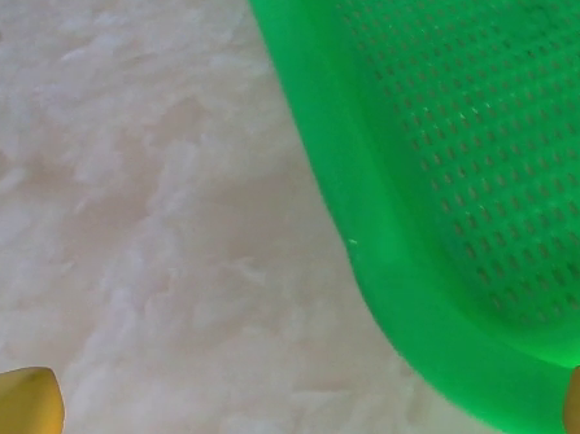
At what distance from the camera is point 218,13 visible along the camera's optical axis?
1.045 feet

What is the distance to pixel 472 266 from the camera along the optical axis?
0.690ft

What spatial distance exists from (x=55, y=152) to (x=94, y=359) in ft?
0.422

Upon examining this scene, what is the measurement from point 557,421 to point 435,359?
2.8cm

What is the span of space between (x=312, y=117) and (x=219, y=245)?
0.119 m

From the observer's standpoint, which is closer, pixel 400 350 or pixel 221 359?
pixel 400 350

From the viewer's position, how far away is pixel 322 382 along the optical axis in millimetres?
208

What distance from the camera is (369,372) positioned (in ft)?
0.673

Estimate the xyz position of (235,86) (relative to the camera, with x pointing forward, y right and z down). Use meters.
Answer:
(0.288, -0.031, -0.074)

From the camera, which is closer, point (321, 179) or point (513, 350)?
point (513, 350)

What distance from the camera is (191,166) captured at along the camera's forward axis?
0.889ft

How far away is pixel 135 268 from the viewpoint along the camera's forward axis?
25.2 centimetres

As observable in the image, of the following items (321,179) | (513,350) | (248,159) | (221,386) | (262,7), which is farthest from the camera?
(248,159)

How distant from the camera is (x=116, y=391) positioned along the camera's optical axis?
0.227 meters

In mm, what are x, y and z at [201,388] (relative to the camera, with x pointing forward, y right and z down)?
(219, -37, 72)

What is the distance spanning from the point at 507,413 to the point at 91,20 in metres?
0.346

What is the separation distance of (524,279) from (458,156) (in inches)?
2.53

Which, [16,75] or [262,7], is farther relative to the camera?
[16,75]

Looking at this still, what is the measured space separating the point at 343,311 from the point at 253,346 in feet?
0.135

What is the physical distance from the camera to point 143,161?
0.919 ft

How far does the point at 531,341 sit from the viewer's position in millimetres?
190

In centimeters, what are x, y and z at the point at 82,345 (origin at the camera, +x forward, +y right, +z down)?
(24.1, -9.6, 5.9)

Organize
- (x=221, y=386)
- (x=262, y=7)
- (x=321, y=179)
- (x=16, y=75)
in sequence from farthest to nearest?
1. (x=16, y=75)
2. (x=221, y=386)
3. (x=262, y=7)
4. (x=321, y=179)
